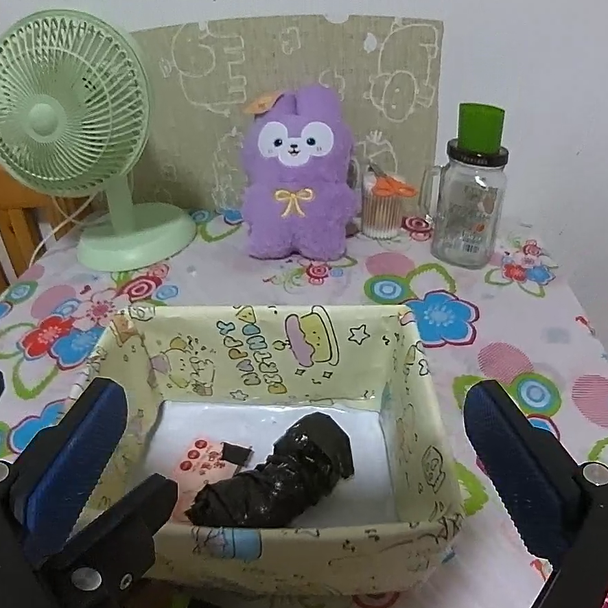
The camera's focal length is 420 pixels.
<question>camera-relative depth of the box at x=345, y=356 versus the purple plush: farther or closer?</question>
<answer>Closer.</answer>
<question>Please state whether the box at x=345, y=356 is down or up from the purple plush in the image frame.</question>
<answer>Down.</answer>
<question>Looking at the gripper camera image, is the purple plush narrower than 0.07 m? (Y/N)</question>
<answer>N.</answer>
